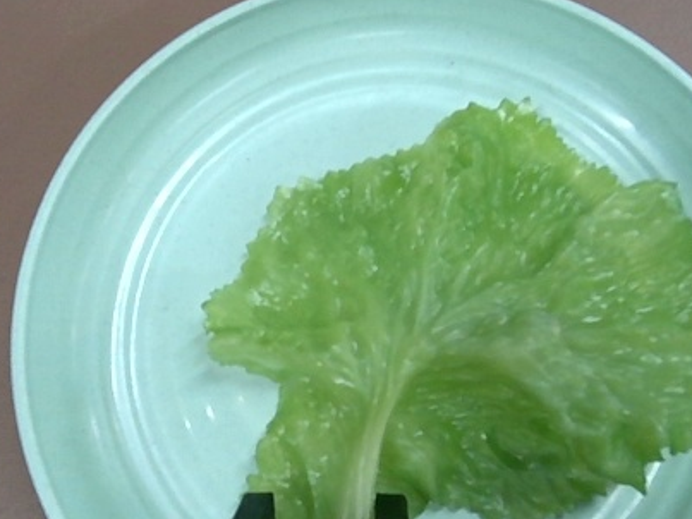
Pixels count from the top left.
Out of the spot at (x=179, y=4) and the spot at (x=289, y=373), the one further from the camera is the spot at (x=179, y=4).
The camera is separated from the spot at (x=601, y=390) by 15.6 cm.
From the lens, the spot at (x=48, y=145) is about 21.0 cm away.
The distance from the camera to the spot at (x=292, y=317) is 17.3 cm.
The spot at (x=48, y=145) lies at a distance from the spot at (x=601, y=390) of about 17.5 cm.
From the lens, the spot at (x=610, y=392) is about 15.6 cm away.
